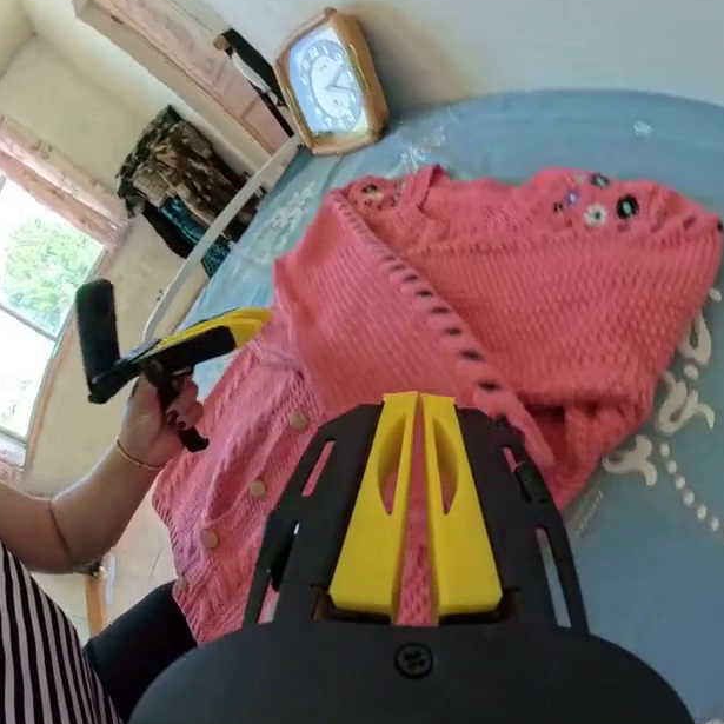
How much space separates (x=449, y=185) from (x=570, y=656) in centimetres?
54.8

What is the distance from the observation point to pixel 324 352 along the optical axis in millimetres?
362

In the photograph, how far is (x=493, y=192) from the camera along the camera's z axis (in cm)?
38.6

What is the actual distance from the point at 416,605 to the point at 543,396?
0.625 ft

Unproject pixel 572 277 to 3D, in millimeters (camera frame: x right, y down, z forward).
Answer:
(172, -77, 235)

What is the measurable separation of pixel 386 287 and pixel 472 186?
0.225 m

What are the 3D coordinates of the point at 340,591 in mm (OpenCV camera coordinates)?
(-6, 46, 56)

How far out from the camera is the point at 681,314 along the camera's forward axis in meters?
0.170

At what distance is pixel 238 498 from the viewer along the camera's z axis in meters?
0.410

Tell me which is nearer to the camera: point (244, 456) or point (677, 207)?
point (677, 207)

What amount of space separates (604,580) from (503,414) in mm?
143

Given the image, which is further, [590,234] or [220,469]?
[220,469]

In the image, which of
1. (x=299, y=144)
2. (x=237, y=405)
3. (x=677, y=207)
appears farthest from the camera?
(x=299, y=144)

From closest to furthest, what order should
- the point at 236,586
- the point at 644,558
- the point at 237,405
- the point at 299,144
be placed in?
the point at 644,558
the point at 236,586
the point at 237,405
the point at 299,144

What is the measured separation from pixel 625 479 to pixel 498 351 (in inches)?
5.74

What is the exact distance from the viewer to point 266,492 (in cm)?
38.6

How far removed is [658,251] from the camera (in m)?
0.198

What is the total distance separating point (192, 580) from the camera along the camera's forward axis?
1.250 feet

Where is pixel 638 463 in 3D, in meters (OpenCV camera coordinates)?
(0.199, 0.069, 0.174)

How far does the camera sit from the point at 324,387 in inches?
13.43

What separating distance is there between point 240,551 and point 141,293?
3.110 m

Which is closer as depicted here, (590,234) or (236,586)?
(590,234)

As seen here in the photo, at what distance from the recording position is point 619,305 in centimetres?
19.4
